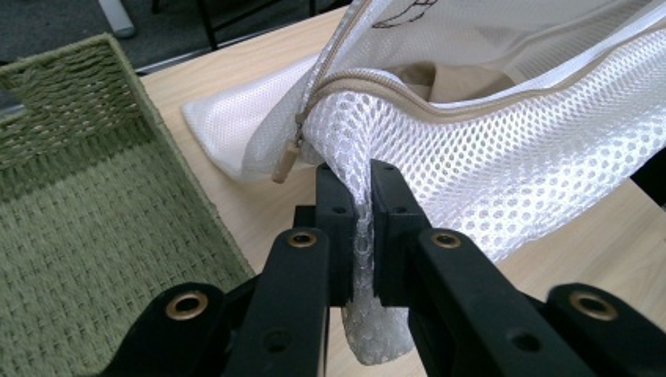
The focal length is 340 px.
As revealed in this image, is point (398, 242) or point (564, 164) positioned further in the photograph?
point (564, 164)

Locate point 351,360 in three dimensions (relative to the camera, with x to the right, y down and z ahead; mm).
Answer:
(19, 164, 321)

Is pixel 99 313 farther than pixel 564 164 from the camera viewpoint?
Yes

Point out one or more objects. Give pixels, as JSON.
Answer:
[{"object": "mesh", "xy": [473, 150]}]

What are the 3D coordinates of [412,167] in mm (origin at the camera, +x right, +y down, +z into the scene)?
(38, -10, 160)

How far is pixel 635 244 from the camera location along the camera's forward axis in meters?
0.43

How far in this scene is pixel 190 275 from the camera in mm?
325

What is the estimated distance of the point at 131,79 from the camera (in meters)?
0.30

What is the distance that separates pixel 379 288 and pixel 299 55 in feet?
1.44

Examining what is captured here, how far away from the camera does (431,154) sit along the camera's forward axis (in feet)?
0.54

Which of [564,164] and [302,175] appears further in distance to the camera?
[302,175]

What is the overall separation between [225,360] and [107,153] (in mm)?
382

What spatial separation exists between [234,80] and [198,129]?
0.281 feet

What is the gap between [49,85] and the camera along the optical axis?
298 mm

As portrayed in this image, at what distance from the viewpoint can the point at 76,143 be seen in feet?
1.19

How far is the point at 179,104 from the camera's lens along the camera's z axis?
1.331 feet

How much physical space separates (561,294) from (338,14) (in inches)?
21.23

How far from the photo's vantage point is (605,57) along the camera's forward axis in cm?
20.7
